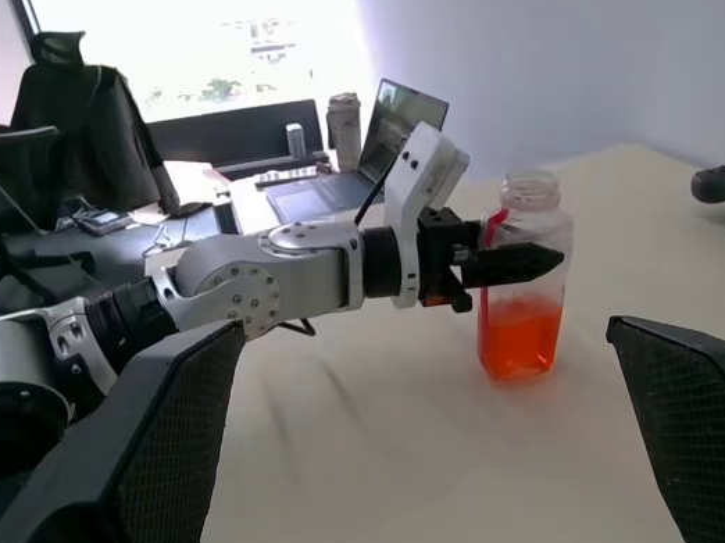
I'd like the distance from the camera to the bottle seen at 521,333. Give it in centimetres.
40.6
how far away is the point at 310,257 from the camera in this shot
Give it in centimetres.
34.7
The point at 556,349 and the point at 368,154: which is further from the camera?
point at 368,154
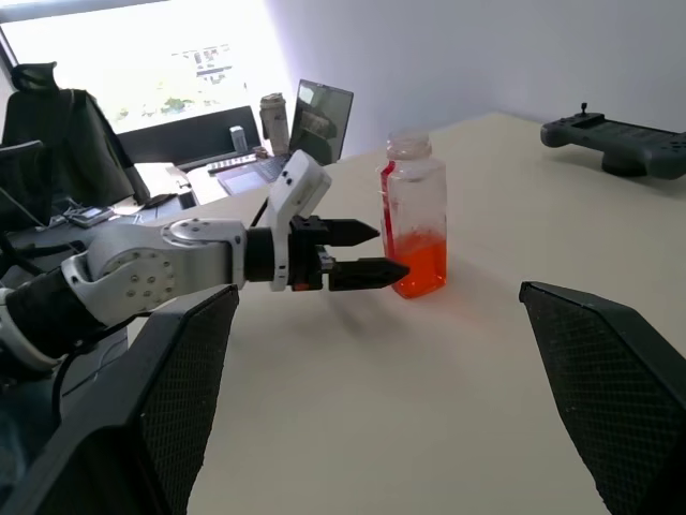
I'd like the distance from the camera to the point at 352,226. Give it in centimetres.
43.0
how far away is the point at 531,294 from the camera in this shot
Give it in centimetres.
9.7
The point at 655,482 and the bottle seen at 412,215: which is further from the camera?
bottle seen at 412,215
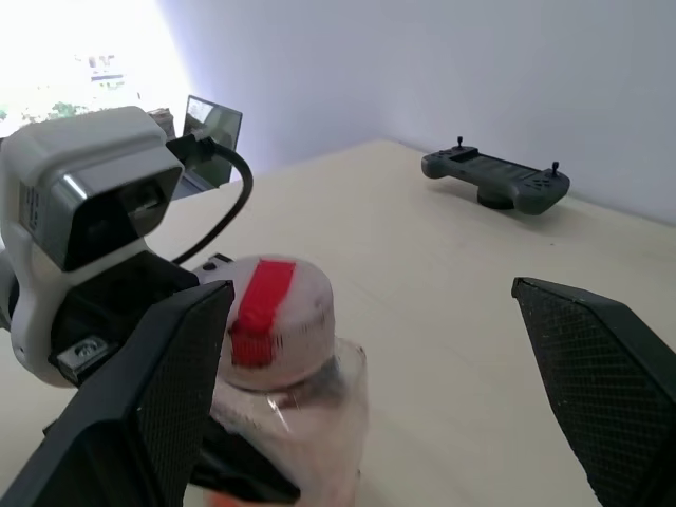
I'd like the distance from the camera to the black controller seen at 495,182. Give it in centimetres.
56.4
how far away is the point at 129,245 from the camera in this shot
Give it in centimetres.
16.0
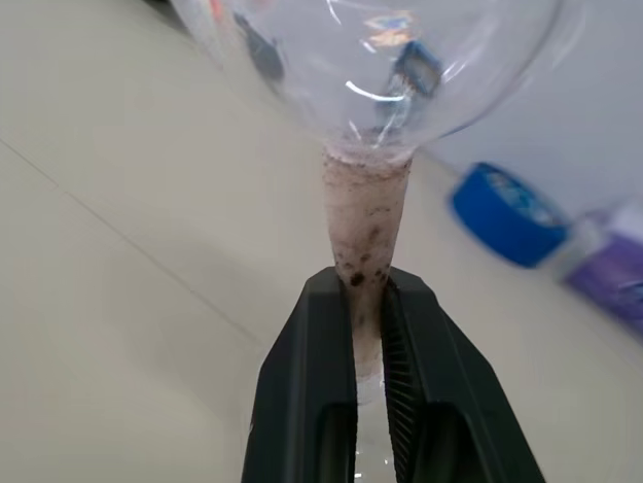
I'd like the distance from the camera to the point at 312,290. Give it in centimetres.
8.0
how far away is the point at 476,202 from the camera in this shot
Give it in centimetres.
45.3
